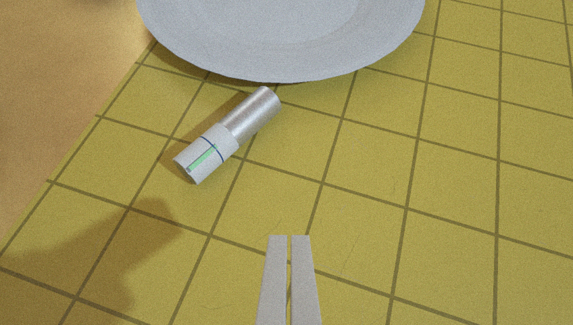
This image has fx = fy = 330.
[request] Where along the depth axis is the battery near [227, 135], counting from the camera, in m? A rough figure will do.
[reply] That's 0.17 m.
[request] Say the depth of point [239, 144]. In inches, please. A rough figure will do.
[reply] It's 7 in away.
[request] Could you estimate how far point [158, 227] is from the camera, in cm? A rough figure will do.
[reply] It's roughly 17 cm from the lens.
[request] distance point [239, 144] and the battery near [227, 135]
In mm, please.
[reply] approx 9 mm
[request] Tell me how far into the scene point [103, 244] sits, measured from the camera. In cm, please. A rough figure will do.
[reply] About 16 cm from the camera.
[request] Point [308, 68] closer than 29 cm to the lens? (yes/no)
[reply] Yes.
